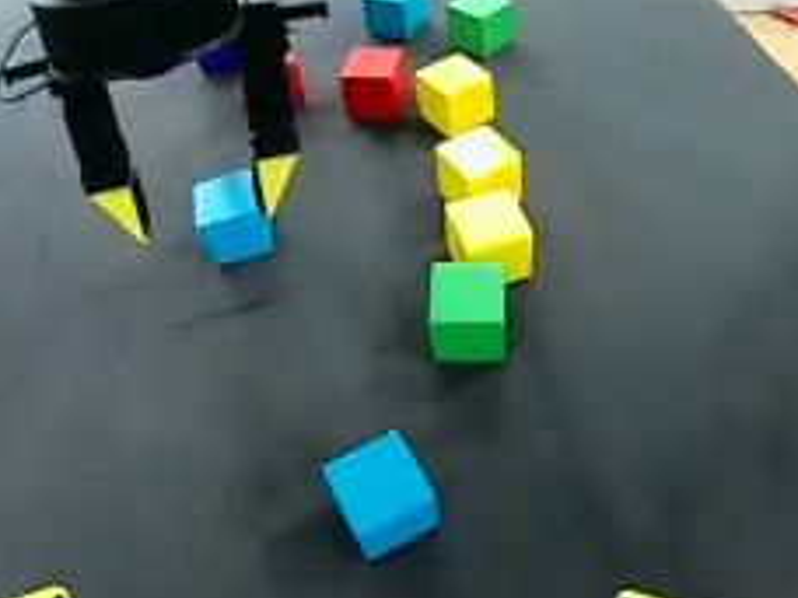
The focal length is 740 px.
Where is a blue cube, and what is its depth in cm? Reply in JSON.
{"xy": [379, 484], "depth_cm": 25.0}
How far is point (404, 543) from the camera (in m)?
0.265
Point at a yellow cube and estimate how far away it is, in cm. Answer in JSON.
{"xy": [488, 229], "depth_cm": 30.6}
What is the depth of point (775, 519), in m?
0.241
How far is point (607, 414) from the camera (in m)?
0.281
